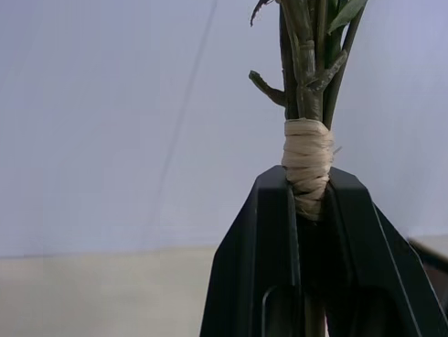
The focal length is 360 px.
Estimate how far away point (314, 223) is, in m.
0.08
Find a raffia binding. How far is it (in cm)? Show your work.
Position in the image: (308, 153)
Edges: (303, 214), (310, 119)
Size in pixels = sqrt((310 - 303)**2 + (214 - 119)**2) = 95 px
True size ~ 2.1 cm
Distance = focal length * true size / size in pixels = 360 * 2.1 / 95 = 8.0 cm
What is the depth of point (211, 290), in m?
0.06
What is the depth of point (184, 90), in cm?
56.7
